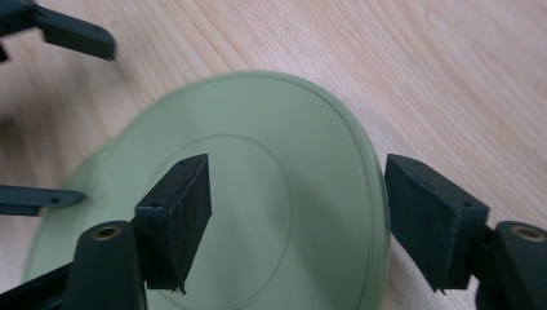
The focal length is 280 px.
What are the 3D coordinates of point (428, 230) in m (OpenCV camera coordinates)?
(0.041, 0.020, 0.073)

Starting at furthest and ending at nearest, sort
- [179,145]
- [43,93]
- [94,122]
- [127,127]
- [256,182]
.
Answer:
[43,93] → [94,122] → [127,127] → [179,145] → [256,182]

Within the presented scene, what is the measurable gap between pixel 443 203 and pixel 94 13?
279mm

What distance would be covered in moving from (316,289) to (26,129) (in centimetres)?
23.7

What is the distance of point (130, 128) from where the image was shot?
165 mm

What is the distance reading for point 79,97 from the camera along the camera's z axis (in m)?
0.204

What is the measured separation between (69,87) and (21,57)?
6.9 cm

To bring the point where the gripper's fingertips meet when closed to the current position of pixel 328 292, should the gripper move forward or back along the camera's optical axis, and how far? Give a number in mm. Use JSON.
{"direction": "back", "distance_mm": 22}

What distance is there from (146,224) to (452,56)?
6.57 inches

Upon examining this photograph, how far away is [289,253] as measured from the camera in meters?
0.097

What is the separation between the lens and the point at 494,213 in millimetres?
123

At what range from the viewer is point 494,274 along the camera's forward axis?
5.9 cm

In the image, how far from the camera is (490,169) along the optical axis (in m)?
0.129

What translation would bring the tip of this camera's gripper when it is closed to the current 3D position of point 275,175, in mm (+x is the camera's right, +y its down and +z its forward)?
(-8, 2, 1)

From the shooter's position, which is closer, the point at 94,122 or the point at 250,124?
the point at 250,124

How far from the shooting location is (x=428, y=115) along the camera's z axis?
0.468 feet

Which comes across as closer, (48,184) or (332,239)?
(332,239)

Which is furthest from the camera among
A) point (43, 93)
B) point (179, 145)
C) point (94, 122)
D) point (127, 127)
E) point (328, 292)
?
point (43, 93)

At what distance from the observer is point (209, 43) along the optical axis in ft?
0.624

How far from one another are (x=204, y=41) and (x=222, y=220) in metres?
0.133

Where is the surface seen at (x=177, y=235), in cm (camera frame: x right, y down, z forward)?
(-2.4, 2.0, 7.0)

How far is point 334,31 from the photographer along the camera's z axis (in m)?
0.170

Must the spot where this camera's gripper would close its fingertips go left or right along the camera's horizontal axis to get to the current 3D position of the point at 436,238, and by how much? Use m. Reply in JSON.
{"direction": "right", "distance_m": 0.032}

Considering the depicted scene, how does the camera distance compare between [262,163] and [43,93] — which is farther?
[43,93]

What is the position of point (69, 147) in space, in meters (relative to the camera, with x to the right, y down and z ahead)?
(-0.140, -0.005, 0.191)

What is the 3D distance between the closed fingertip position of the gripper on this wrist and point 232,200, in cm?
2.9
